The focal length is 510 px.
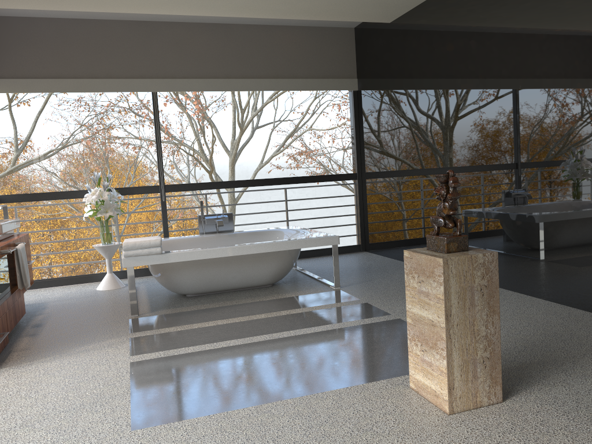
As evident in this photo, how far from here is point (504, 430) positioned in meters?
2.10

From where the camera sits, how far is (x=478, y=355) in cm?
228

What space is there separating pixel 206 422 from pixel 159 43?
491 centimetres

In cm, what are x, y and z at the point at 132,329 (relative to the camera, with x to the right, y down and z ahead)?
(-125, 86, 391)

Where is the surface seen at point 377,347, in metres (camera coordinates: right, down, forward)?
(0.50, 0.81, 3.17)

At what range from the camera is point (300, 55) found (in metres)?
6.58

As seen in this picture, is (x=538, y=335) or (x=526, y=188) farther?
(x=526, y=188)

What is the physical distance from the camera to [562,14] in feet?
11.9

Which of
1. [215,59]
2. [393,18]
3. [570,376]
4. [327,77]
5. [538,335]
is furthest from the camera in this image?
[327,77]

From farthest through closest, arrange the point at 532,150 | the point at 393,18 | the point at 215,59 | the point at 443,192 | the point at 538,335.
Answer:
the point at 215,59 > the point at 393,18 > the point at 532,150 > the point at 538,335 > the point at 443,192

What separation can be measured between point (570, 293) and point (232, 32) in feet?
15.5

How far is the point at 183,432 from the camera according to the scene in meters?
2.25

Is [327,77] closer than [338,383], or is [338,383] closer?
[338,383]

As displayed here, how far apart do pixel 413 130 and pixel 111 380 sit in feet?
13.3

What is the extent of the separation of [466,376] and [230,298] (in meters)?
2.82

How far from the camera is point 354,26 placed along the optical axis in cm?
673

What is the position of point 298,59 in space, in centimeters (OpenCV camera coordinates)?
(3, -202, 658)

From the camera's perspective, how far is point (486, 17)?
4382 millimetres

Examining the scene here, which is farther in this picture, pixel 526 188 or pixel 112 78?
pixel 112 78

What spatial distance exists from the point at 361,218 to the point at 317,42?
2.39 metres

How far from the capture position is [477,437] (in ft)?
6.74

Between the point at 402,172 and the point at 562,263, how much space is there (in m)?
2.39

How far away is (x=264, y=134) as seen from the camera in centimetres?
837
